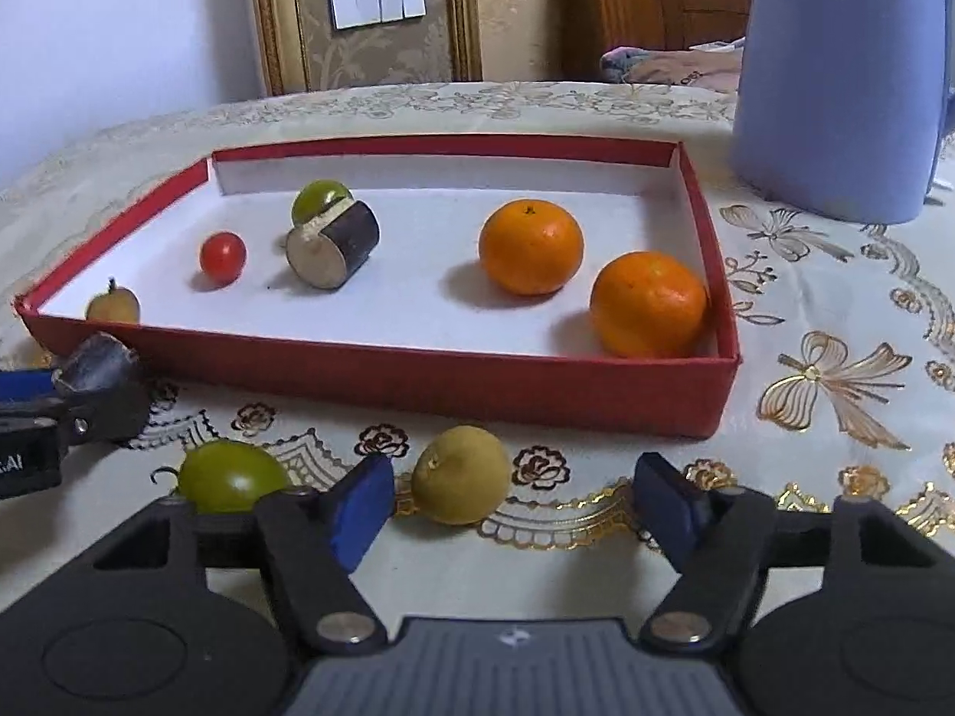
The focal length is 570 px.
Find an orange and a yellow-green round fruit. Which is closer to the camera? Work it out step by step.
Orange: pixel (531, 245), depth ≈ 22.8 cm
Yellow-green round fruit: pixel (462, 473), depth ≈ 15.0 cm
Comparison: 15.0 < 22.8
Answer: yellow-green round fruit
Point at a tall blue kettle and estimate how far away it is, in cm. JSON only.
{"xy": [845, 113], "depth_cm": 28.2}
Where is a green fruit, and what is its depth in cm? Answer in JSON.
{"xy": [314, 193], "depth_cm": 28.5}
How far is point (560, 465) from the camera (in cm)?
17.5
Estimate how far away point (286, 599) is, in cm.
6.3
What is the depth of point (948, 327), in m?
0.216
